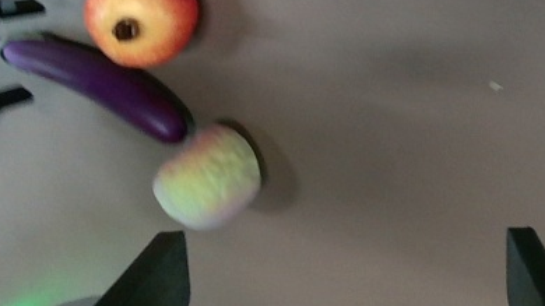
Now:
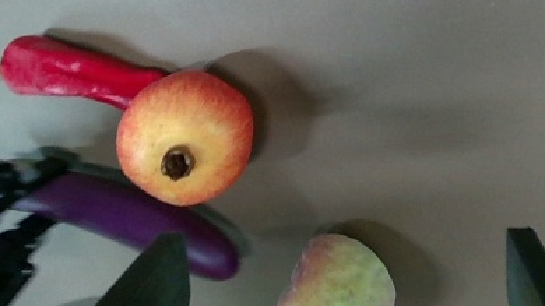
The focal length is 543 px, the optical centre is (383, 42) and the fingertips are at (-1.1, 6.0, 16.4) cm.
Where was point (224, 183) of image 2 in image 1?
[157, 59]
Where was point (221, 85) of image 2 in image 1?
out of view
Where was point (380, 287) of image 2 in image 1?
[248, 177]
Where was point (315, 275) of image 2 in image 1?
[201, 150]
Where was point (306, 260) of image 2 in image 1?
[199, 137]
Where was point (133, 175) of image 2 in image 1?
[90, 28]
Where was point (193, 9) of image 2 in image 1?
out of view
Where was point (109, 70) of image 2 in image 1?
out of view
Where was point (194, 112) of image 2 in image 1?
out of view
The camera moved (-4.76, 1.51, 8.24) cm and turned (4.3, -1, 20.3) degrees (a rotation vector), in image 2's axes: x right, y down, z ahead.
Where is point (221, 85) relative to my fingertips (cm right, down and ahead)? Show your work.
In image 1: out of view, so can't triangulate
Depth ≈ 31.4 cm
Right of the camera = (x - centre x) · depth / focal length = (221 - 383) · 31.4 / 543 = -9.4 cm
Down from the camera = (y - centre y) · depth / focal length = (85 - 42) · 31.4 / 543 = 2.5 cm
Offset = (right, down, depth) - fingertips = (-9.4, 2.5, 31.4) - (-1.1, 6.0, 16.4) = (-8.3, -3.5, 15.0) cm
Between the fingers? no
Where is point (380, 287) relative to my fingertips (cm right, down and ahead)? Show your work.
In image 1: (248, 177)
Lens distortion: small
Without the rotation = (248, 177) rotated by (-4.3, 1, -20.3) degrees = (318, 258)
Disparity in x = 318 - 380 = -62 px
Pixels from centre = 318 - 383 = -65 px
Depth = (focal length · move right - pixels from centre · move ahead) / disparity = (543 · (-4.76) - (-65) · 8.24) / (-62) = (-2584.68 - (-535.6)) / (-62) = -2049.08 / (-62) = 33.0 cm
Right of the camera = (x - centre x) · depth / focal length = (380 - 383) · 33.0 / 543 = -0.2 cm
Down from the camera = (y - centre y) · depth / focal length = (287 - 42) · 33.0 / 543 = 14.9 cm
Offset = (right, down, depth) - fingertips = (-0.2, 14.9, 33.0) - (-1.1, 6.0, 16.4) = (0.9, 8.9, 16.6) cm
Between the fingers? no
